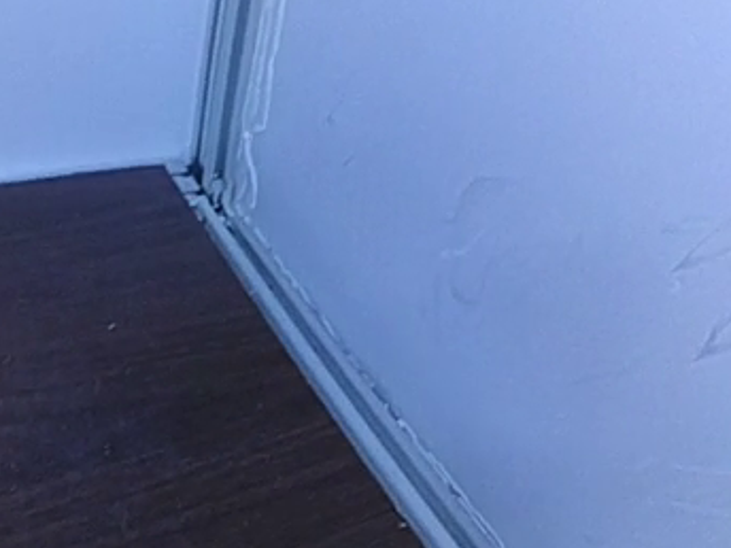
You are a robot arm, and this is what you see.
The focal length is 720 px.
Input: the point at (321, 287) vs the point at (530, 211), which is further away
a: the point at (321, 287)
b: the point at (530, 211)
Output: a
Input: the point at (1, 219) vs the point at (706, 334), which is further away
a: the point at (1, 219)
b: the point at (706, 334)
Output: a
Input: the point at (375, 468) vs the point at (625, 130), which is further away
a: the point at (625, 130)
b: the point at (375, 468)
Output: b
Input: Give the depth of the point at (727, 236) relative to the camera.
a: 0.401 m
b: 0.239 m
c: 0.674 m
Output: b
Input: Between the point at (530, 211) and the point at (1, 219), what's the distance?
a: 0.576 m
b: 0.334 m
c: 0.113 m
d: 0.194 m
Output: b
